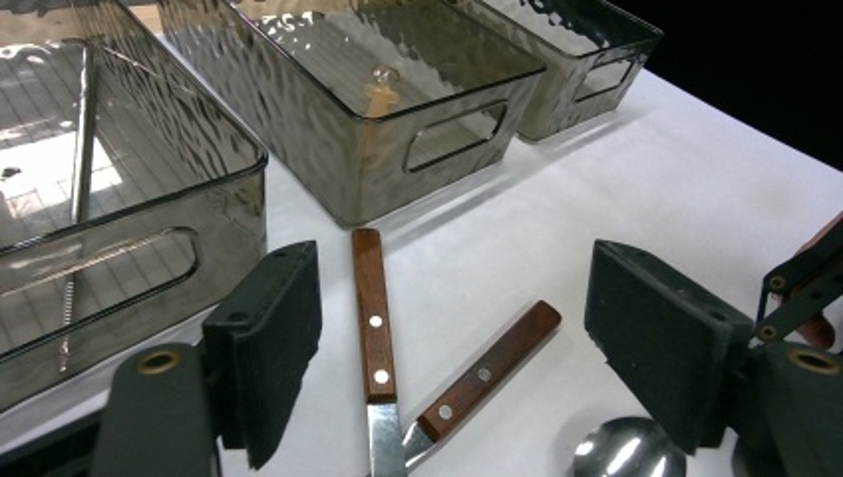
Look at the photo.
Q1. If every pixel's x is replaced by image width minus x, does the knife handle at (460, 400) then sit to the right or left of the metal spoon at (627, 450)?
A1. right

Q2. If the knife handle at (460, 400) tows the metal spoon at (627, 450) behind it, which way is the pair heading in the image, right or left?
A2. left

